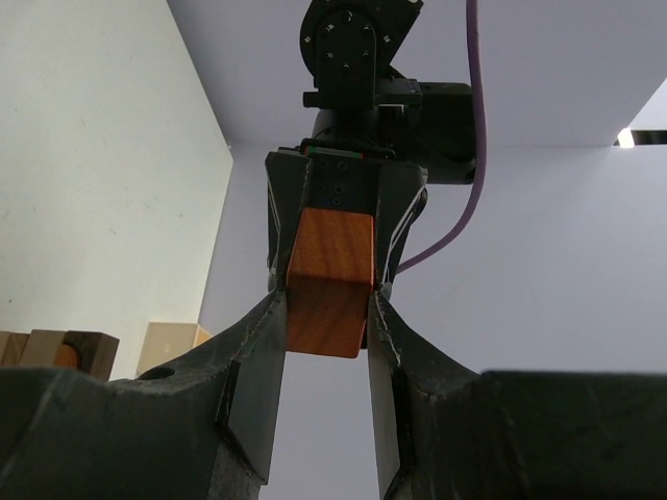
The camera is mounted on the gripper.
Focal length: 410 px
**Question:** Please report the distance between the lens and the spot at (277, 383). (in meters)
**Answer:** 0.122 meters

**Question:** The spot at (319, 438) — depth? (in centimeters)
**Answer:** 68.7 centimeters

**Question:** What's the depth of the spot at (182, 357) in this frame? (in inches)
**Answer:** 3.4 inches

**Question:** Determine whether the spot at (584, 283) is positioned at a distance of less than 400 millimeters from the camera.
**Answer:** No

